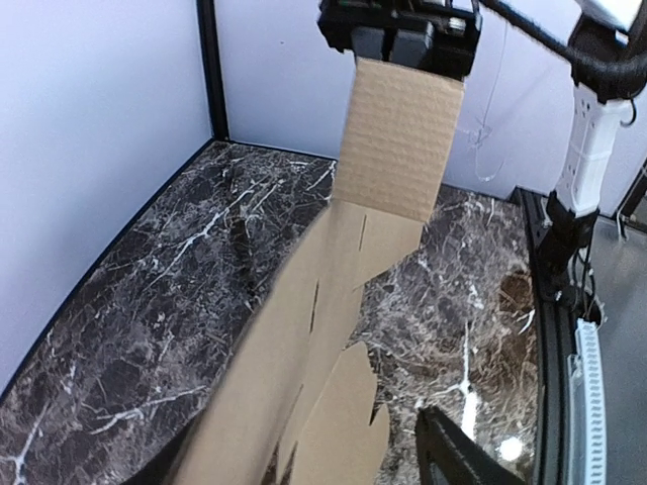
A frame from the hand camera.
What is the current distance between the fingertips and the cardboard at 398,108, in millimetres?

The cardboard at 398,108 is 109 mm away.

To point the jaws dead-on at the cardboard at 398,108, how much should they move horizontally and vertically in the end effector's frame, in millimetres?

Move 27 mm right and 84 mm up.

